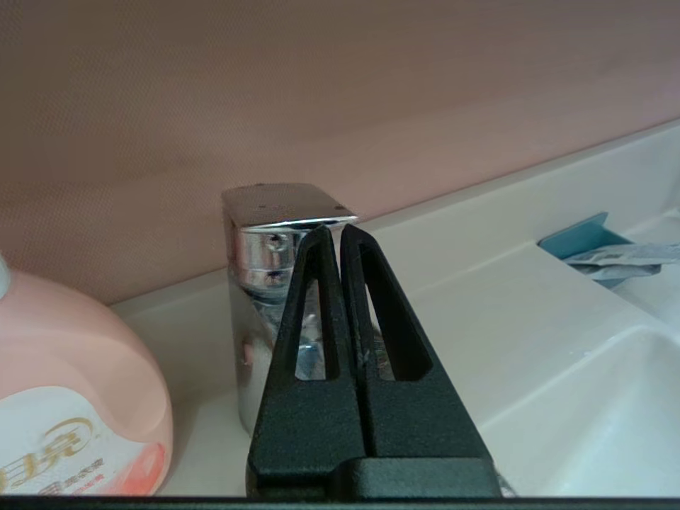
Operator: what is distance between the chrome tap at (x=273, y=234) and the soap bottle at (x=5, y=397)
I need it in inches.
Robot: 4.6in
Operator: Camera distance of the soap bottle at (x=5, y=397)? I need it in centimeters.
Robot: 15.7cm
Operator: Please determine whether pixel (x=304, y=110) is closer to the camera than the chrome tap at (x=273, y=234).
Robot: No
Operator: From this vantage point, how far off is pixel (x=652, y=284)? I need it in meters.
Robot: 0.502m
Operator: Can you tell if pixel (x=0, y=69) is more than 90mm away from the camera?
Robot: Yes
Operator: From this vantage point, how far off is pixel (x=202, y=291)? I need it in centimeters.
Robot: 26.5cm
